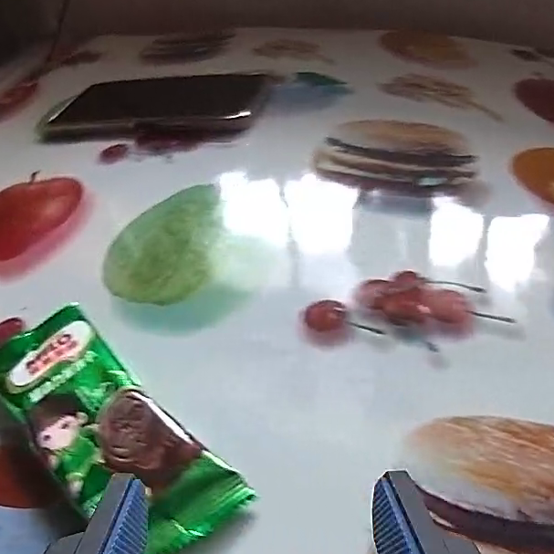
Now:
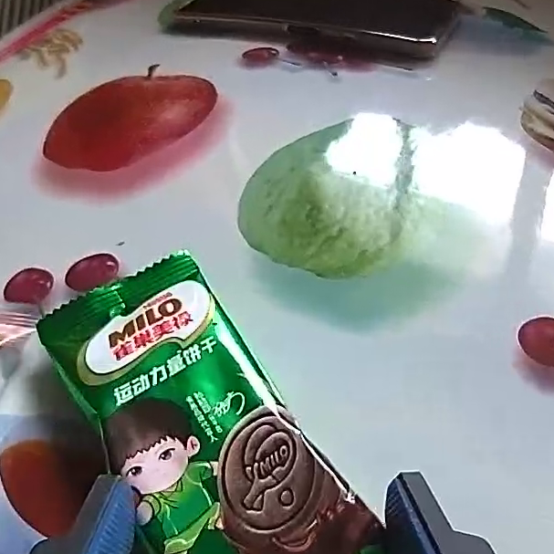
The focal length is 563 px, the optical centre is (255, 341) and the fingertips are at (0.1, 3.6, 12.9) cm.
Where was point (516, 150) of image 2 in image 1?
[307, 187]
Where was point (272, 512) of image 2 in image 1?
[132, 447]
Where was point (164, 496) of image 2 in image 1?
[66, 449]
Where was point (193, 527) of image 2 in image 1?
[85, 464]
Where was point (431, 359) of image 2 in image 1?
[239, 344]
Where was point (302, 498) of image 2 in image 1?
[150, 436]
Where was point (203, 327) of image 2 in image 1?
[86, 347]
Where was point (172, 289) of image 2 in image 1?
[65, 328]
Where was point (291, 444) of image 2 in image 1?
[142, 407]
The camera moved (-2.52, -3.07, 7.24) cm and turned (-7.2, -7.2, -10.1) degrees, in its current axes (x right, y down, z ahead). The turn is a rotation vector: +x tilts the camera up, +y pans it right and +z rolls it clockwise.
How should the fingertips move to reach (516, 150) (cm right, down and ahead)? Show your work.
Match in image 1: (307, 187)
Lens distortion: too large to triangulate
Estimated depth ≈ 19.9 cm
Right of the camera ≈ 10.5 cm
Down from the camera ≈ -7.7 cm
Offset = (right, down, depth) - fingertips = (10.5, -7.7, 19.9) - (0.1, 3.6, 12.9) = (10.4, -11.3, 7.0) cm
Between the fingers? no
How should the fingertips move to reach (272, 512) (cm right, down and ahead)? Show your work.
Match in image 1: (132, 447)
Lens distortion: small
Without the rotation = (132, 447) rotated by (7.2, 7.2, 10.1) degrees = (195, 358)
Parallax in y = 358 - 512 = -154 px
Pixels from centre = 358 - 341 = 17 px
Depth = (focal length × move down - pixels from centre × move ahead) / parallax = (563 × (-3.07) - 17 × 7.24) / (-154) = (-1728.41 - 123.08) / (-154) = -1851.49 / (-154) = 12.0 cm
Right of the camera ≈ 0.4 cm
Down from the camera ≈ 3.8 cm
Offset = (right, down, depth) - fingertips = (0.4, 3.8, 12.0) - (0.1, 3.6, 12.9) = (0.3, 0.2, -0.9) cm
Between the fingers? yes
